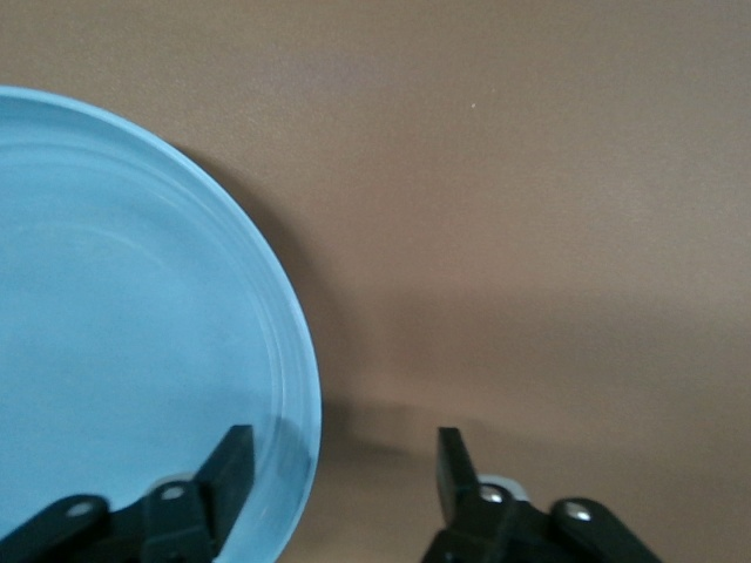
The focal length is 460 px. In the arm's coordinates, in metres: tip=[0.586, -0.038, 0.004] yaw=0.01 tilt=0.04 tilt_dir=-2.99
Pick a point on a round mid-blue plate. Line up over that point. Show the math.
Round mid-blue plate: pixel (155, 334)
Going straight down, the gripper lands at: (350, 437)
Error right in the picture ≈ -0.070 m
Error up in the picture ≈ 0.042 m
Picture right, in the arm's axes = (cos(yaw), sin(yaw)) = (cos(0.01), sin(0.01)) = (1.000, 0.010)
Picture up, in the arm's axes = (-sin(yaw), cos(yaw)) = (-0.010, 1.000)
Move = error right × picture right + error up × picture up = -0.070 × (1.000, 0.010) + 0.042 × (-0.010, 1.000) = (-0.070, 0.041) m
Goal = tip + move = (0.586, -0.038) + (-0.070, 0.041) = (0.516, 0.003) m
Length of the move = √((-0.070)² + 0.041²) = 0.081 m
Lined up before moving (within 0.02 m)? 0.081 ≥ 0.02, so no
